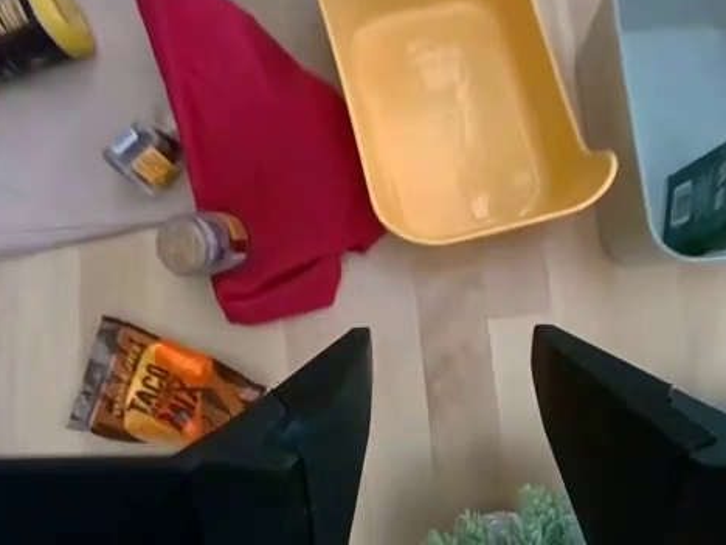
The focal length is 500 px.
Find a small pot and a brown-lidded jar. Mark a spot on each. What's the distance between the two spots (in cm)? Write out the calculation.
Small pot: pixel (145, 152), depth ≈ 32.5 cm
Brown-lidded jar: pixel (203, 244), depth ≈ 29.7 cm
Difference in the image plane ≈ 7.8 cm
Depth difference = 32.5 - 29.7 = 2.8 cm
Straight-line distance = √(difference in the image plane² + depth difference²) = √(7.8² + 2.8²) = 8.3 cm
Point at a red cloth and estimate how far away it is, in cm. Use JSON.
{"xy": [256, 142], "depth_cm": 32.4}
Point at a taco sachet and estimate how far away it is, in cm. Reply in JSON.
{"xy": [163, 396], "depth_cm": 32.9}
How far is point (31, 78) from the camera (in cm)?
36.5
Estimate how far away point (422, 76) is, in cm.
37.4
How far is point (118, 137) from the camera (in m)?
0.359
